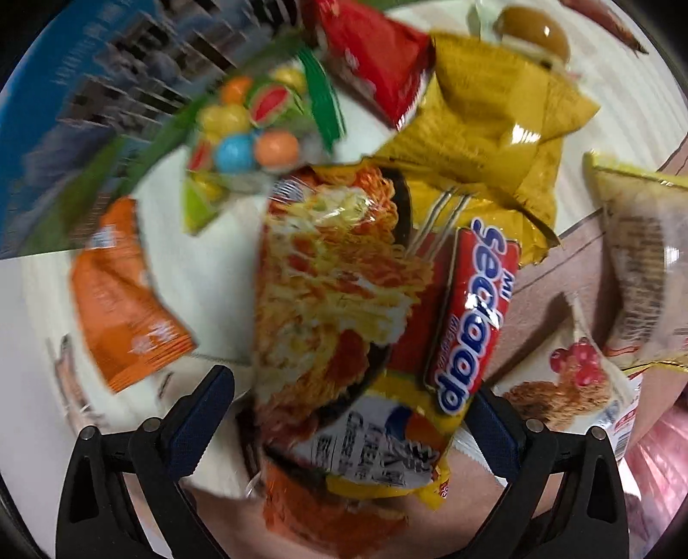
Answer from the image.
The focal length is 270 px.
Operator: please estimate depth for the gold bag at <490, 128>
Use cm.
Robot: 8.7
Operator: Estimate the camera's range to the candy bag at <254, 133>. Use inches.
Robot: 3.9
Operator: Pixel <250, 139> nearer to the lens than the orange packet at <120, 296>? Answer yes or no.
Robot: yes
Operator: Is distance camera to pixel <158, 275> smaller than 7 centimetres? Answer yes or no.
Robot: no
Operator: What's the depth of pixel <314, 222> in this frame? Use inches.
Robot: 4.5
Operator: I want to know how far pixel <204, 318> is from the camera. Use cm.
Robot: 14.5
